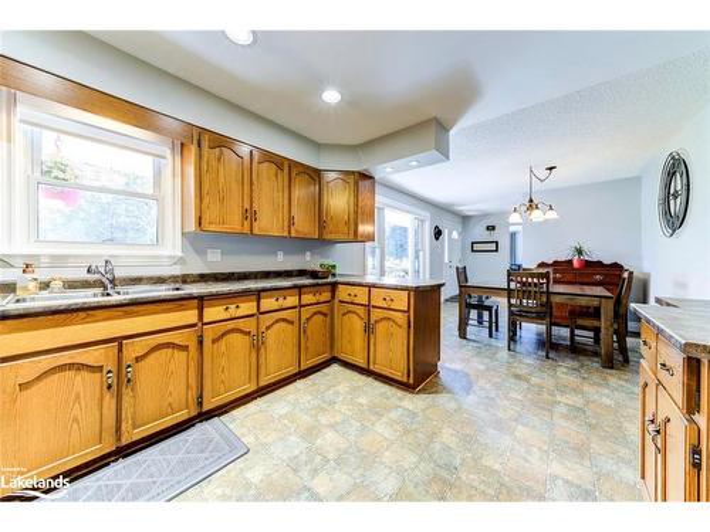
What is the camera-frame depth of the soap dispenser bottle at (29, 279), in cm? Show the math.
Opposite edges: (28, 262), (28, 295)
True span across the line of sight ≈ 18.8 cm
Span in the image = 295 - 262 = 33 px
Focal length ≈ 270 px
Distance from the camera = focal length · true span / span in the image = 270 · 18.8 / 33 = 153.8 cm
